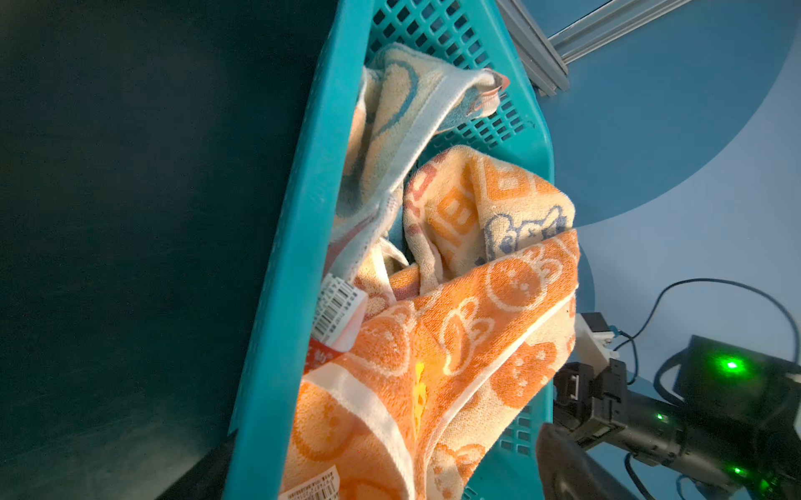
sideways move to the orange bunny towel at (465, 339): 4.7 centimetres right
the orange bunny towel z distance from camera: 18.2 centimetres
